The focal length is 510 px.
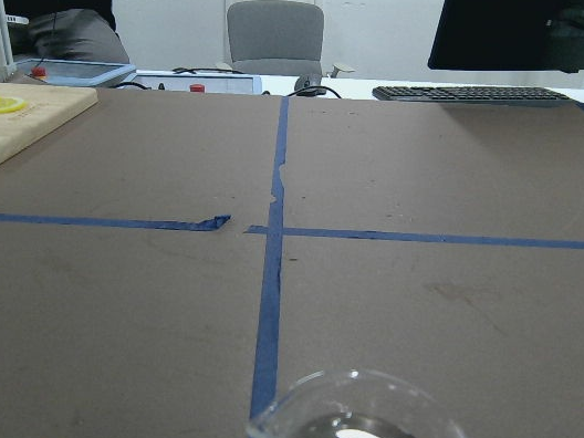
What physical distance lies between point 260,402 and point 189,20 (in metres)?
2.506

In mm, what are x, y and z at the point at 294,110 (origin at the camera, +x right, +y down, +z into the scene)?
(3, -136, 641)

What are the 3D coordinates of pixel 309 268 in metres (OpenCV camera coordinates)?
(0.010, 0.030, 0.309)

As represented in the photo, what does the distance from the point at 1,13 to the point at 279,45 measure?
177.1cm

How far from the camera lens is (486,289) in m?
0.299

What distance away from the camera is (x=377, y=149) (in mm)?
519

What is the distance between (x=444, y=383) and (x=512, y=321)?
0.226ft

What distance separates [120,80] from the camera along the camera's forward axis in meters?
1.155

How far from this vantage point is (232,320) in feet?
0.850

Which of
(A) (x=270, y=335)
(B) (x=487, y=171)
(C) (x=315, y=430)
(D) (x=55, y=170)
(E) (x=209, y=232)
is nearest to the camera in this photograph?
(C) (x=315, y=430)

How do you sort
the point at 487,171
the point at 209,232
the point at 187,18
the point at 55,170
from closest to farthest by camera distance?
the point at 209,232
the point at 55,170
the point at 487,171
the point at 187,18

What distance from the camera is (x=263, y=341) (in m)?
0.246

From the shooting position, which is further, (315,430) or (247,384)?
(247,384)

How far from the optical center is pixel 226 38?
248.5 centimetres

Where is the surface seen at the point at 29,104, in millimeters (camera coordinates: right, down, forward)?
(-282, -123, 539)

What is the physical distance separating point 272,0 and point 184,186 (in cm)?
207.9

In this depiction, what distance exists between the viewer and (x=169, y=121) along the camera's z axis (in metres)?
0.574

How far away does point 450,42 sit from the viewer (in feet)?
2.431

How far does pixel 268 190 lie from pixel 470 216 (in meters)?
0.156

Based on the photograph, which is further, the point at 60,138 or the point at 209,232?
the point at 60,138

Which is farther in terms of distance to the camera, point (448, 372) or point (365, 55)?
point (365, 55)

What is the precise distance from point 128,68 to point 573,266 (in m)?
1.096

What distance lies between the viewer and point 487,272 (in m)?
0.316
